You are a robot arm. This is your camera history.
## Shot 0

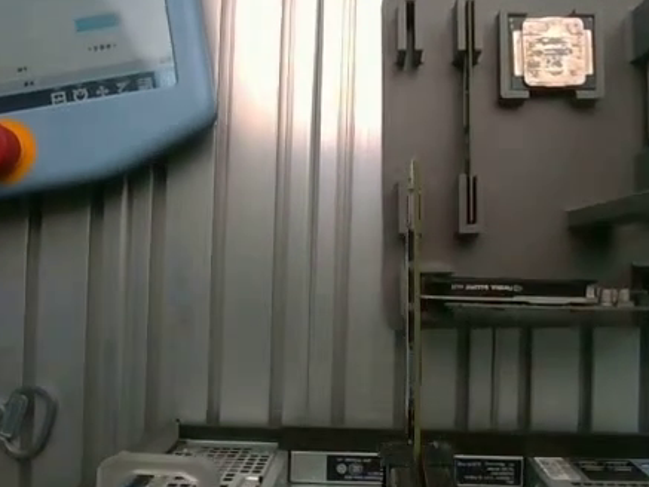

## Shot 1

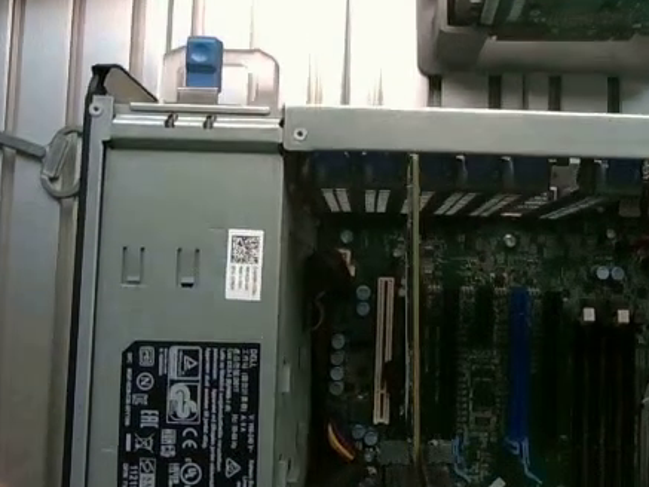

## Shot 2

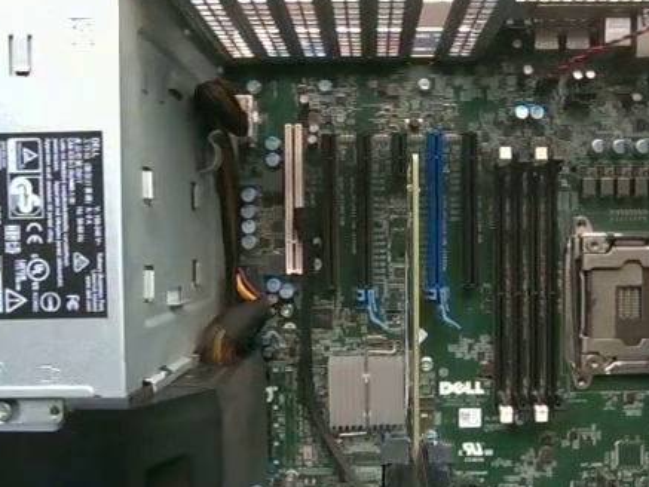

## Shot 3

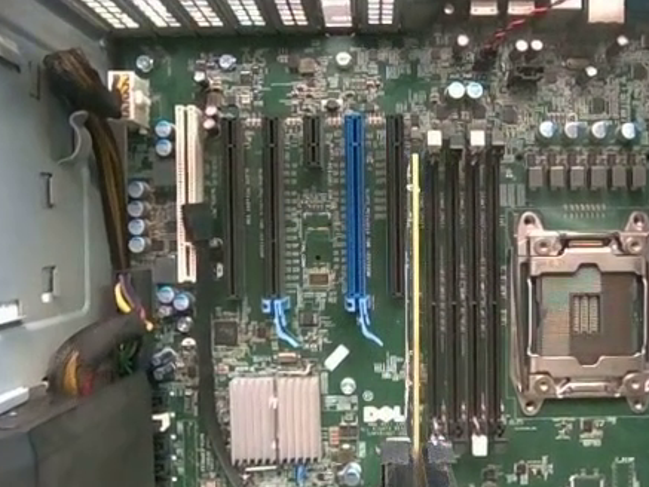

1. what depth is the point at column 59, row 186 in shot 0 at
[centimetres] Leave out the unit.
36
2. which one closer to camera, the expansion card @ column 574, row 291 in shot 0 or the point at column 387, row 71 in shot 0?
expansion card @ column 574, row 291 in shot 0
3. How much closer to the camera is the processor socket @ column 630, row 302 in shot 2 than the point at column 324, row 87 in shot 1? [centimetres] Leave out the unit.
5
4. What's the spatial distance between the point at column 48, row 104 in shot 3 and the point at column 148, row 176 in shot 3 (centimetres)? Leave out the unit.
6
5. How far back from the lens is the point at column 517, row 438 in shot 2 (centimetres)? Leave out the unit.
34
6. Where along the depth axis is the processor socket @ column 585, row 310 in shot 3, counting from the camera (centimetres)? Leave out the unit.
28
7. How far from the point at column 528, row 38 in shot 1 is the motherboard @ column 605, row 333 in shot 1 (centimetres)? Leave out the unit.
19
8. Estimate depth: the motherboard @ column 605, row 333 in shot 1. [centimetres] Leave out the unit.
34
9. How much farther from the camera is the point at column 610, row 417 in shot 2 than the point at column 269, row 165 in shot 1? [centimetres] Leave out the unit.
12
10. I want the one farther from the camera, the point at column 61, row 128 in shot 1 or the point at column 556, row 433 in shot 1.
point at column 61, row 128 in shot 1
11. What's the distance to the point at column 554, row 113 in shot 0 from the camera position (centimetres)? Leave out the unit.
36
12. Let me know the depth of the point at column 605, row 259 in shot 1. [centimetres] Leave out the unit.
35
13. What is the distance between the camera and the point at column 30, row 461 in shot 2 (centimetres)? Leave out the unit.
21
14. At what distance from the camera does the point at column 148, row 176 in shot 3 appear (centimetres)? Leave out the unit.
30
